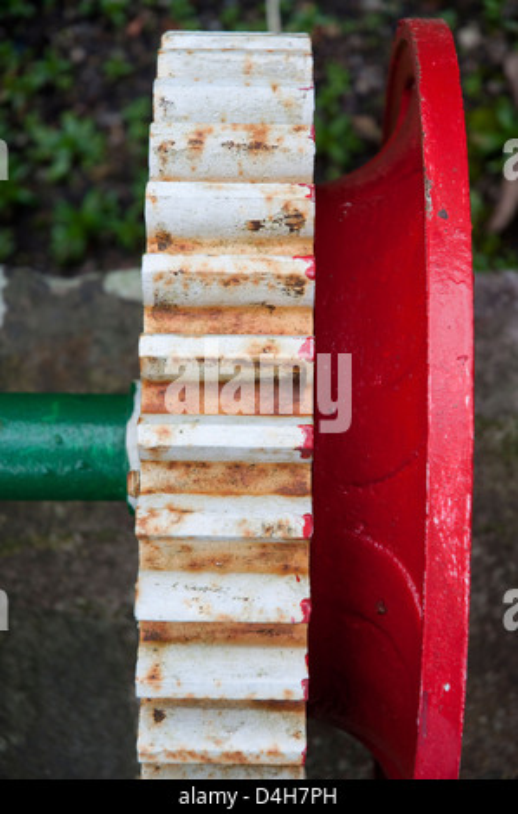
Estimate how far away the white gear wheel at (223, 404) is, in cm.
113.2
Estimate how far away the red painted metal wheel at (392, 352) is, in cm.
115.0
